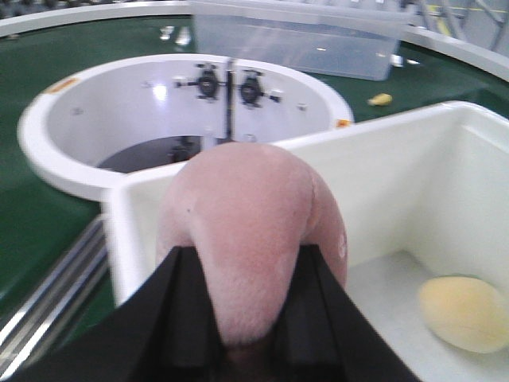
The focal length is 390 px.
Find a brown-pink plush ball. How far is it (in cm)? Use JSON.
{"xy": [246, 215], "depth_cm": 10.1}
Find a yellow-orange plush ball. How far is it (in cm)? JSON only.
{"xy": [465, 312], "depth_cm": 38.8}
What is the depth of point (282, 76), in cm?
97.5
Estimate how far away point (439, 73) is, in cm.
104.1
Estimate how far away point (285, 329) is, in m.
0.084
